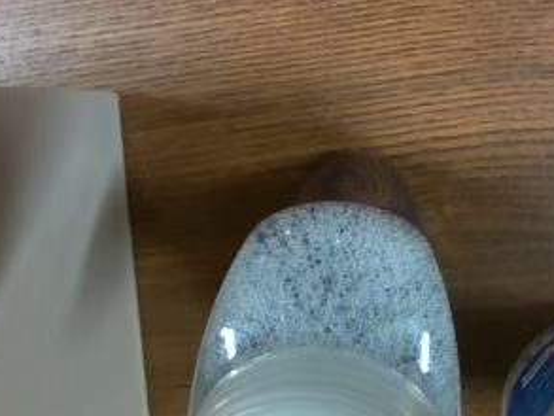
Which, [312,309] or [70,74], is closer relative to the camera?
[312,309]

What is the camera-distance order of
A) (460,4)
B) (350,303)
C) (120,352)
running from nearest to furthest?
(350,303), (460,4), (120,352)

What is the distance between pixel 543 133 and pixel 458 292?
5.7 centimetres

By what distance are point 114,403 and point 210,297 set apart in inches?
1.80

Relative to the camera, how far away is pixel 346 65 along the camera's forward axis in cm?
19.1

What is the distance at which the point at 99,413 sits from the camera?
190 mm

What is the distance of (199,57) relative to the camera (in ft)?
0.653

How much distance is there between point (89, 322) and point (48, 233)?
0.111ft

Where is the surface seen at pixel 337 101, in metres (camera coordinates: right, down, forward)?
(0.020, -0.033, 0.194)

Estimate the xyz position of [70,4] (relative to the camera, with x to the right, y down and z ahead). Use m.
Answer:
(-0.064, -0.064, 0.204)

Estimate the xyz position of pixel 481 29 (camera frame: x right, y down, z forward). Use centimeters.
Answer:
(6.2, -5.4, 18.2)

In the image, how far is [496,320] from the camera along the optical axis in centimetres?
19.6

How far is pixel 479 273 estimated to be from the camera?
19.4 centimetres

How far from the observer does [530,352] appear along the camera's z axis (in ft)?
0.627

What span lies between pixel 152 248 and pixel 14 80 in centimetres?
7.1

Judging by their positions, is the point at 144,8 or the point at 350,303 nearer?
the point at 350,303

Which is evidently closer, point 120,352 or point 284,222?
point 284,222

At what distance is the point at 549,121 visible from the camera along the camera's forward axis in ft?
0.601

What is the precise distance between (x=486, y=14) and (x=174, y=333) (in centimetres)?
14.6

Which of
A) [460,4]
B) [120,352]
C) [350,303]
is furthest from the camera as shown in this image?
[120,352]

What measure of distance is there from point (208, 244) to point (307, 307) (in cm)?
11.5

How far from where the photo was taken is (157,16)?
19.9 cm

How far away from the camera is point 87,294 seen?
18.5 centimetres
